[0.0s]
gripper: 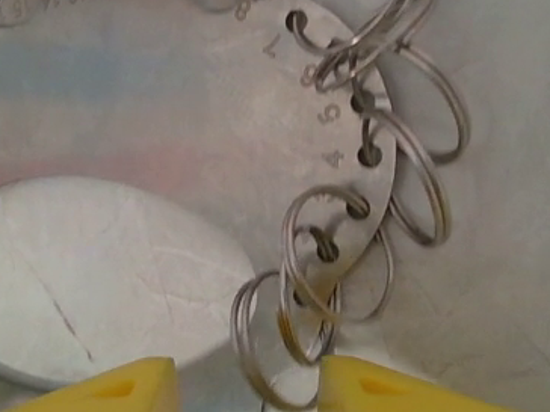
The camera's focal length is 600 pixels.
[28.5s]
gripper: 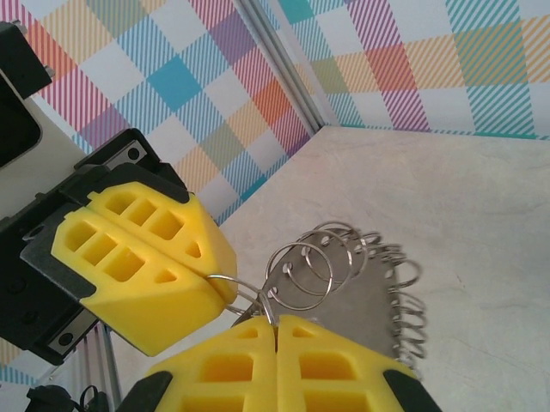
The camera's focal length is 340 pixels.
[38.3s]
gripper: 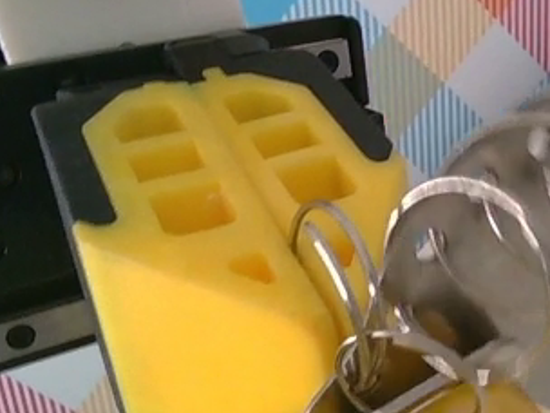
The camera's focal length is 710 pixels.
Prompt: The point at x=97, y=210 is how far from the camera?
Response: ~10.0 centimetres

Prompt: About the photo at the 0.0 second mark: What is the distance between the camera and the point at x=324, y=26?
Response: ~10.4 centimetres

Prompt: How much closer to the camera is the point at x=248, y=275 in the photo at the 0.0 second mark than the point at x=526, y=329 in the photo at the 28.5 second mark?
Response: 20.9 centimetres

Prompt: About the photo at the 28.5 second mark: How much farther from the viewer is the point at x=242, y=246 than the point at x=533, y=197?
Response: ~26.0 centimetres

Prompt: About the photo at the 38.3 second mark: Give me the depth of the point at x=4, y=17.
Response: ~13.8 centimetres

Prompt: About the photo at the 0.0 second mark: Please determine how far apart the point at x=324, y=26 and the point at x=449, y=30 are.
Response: ~2.2 centimetres

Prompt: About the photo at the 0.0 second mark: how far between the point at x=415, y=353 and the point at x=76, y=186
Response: ~8.2 centimetres

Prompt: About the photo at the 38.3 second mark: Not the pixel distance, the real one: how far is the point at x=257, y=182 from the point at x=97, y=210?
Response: ~2.3 centimetres

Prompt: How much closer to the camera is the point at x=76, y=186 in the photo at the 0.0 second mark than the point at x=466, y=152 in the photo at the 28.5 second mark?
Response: 40.3 centimetres

